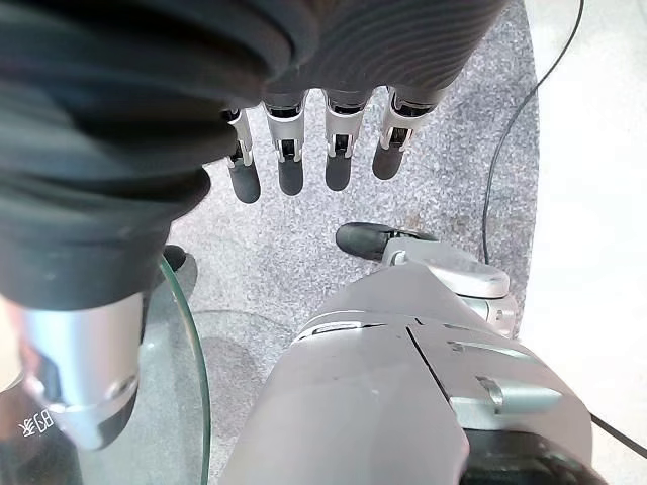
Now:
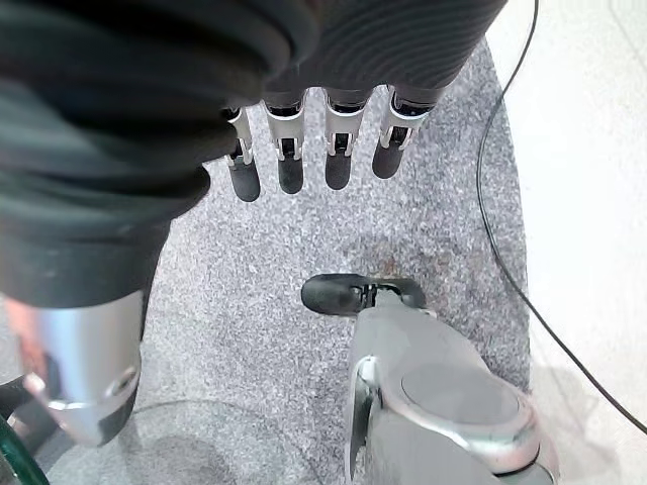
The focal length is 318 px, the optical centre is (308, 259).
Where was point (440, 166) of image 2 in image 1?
[472, 141]
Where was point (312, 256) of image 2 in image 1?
[350, 206]
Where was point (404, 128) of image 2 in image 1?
on the gripper
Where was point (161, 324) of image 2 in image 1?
[217, 247]
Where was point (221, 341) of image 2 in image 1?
[264, 266]
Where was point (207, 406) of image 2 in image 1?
[246, 317]
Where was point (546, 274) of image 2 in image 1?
[549, 246]
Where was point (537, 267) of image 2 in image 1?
[542, 239]
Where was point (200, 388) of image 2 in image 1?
[242, 302]
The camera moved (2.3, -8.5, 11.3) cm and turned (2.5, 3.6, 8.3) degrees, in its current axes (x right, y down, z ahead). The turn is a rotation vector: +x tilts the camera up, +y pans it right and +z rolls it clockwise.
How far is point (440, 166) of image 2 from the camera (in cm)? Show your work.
In image 1: (472, 141)
Lens distortion: small
Without the rotation = (472, 141) rotated by (-2.5, -3.6, -8.3) degrees = (428, 140)
Shift in y = 140 - 166 = -26 px
Pixels from centre = 140 - 259 = -119 px
Depth = (focal length * move down - pixels from centre * move ahead) / shift = (318 * (-8.5) - (-119) * 11.3) / (-26) = (-2703 - (-1344.7)) / (-26) = -1358.3 / (-26) = 52.2 cm
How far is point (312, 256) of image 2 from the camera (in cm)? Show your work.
In image 1: (350, 206)
Lens distortion: small
Without the rotation = (350, 206) rotated by (-2.5, -3.6, -8.3) degrees = (323, 216)
Shift in y = 216 - 256 = -40 px
Pixels from centre = 216 - 259 = -43 px
Depth = (focal length * move down - pixels from centre * move ahead) / shift = (318 * (-8.5) - (-43) * 11.3) / (-40) = (-2703 - (-485.9)) / (-40) = -2217.1 / (-40) = 55.4 cm
